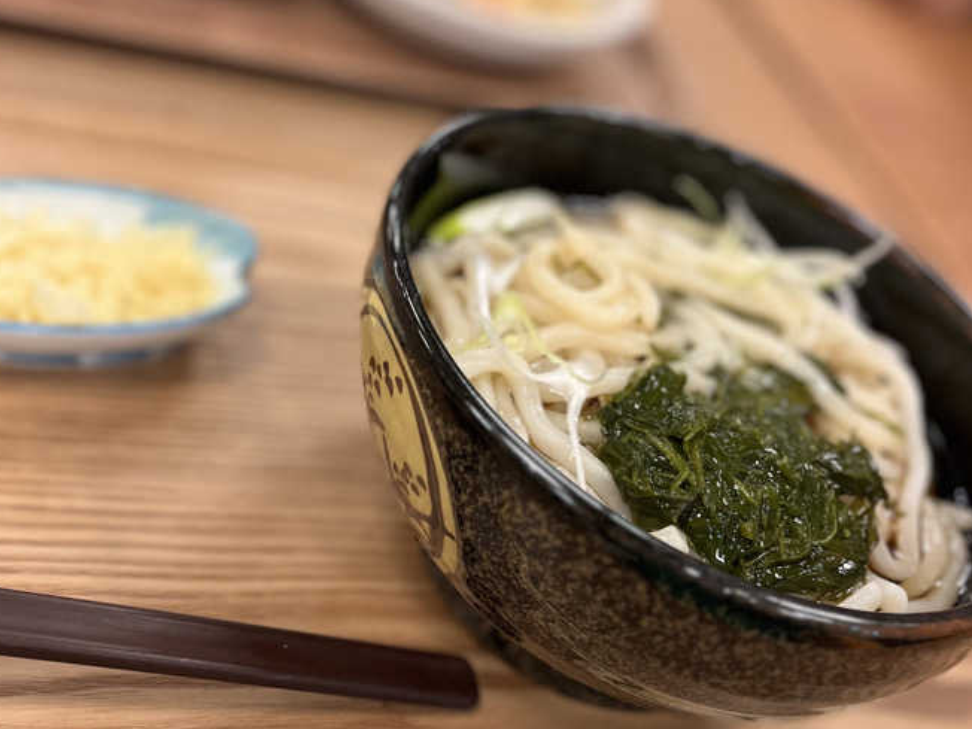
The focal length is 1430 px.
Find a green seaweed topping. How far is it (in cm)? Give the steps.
Location: (746, 479)
Endpoints: (613, 400), (866, 552)
Size in the image = sqrt((866 - 613)^2 + (552 - 400)^2) = 295 px
Physical size: about 6.8 cm
Depth = focal length * physical size / size in the image = 1430 * 6.8 / 295 = 33.0 cm
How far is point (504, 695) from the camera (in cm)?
34.6
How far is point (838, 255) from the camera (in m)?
0.407
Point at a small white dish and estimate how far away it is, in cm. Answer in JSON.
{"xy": [447, 2], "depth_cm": 53.2}
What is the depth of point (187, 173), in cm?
44.7
